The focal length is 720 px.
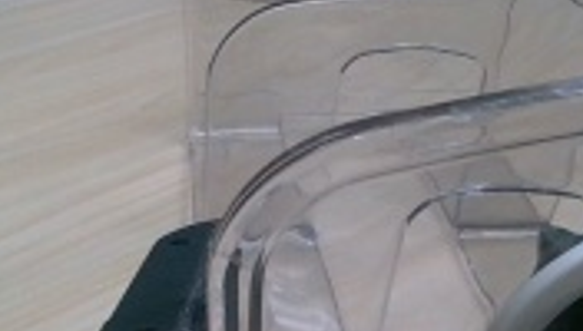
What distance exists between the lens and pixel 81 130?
1.135 feet

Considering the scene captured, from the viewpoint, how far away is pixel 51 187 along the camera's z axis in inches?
12.04

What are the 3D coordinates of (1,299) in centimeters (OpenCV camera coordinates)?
(-10.0, 4.7, 24.8)

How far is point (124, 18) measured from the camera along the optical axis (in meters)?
0.459

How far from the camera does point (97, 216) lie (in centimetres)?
29.0

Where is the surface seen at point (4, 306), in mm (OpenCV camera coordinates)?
(-98, 49, 247)

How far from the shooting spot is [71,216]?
0.949 feet

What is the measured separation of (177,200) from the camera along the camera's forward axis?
0.302m

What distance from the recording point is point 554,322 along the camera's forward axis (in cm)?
8.6

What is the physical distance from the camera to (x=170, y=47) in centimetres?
42.5

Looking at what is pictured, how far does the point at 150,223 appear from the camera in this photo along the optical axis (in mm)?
288

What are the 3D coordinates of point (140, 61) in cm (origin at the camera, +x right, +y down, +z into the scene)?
(-8.3, -5.7, 41.0)
